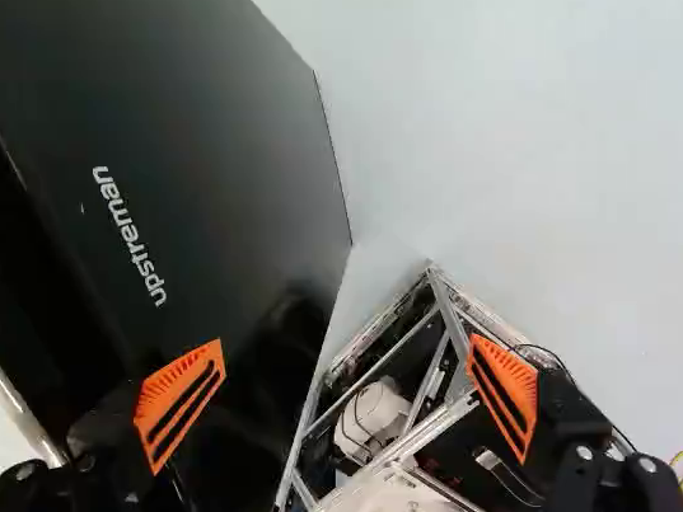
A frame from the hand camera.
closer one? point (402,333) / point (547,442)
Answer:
Point (547,442)
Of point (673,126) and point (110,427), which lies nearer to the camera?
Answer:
Point (110,427)
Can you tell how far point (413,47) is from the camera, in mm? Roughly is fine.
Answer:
744 millimetres
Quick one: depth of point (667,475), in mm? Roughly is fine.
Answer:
87 millimetres
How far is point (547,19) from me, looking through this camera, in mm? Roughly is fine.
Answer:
698 millimetres
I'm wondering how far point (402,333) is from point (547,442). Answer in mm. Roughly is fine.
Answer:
757 millimetres
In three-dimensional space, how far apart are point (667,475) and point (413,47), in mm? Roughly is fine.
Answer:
866 millimetres
